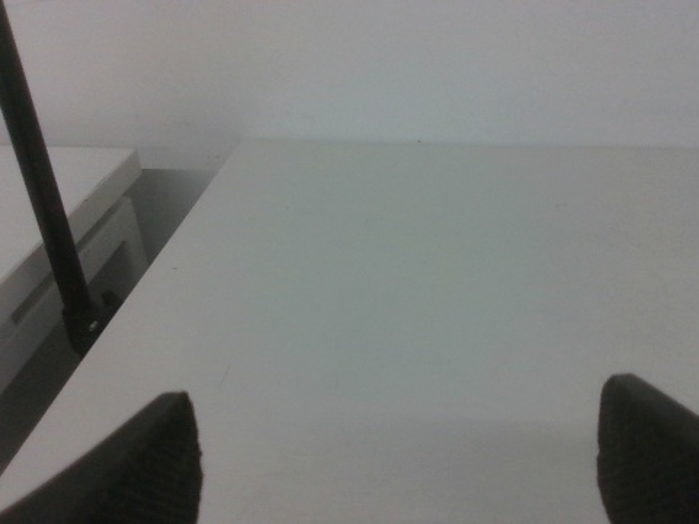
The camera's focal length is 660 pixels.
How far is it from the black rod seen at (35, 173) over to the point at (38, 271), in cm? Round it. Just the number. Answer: 7
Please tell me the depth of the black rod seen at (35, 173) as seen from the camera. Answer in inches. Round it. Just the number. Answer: 18
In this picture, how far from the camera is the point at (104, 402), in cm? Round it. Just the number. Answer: 34
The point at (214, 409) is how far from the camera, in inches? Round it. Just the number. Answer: 13
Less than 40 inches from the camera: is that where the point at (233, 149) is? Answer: yes
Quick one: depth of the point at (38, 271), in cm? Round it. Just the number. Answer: 47
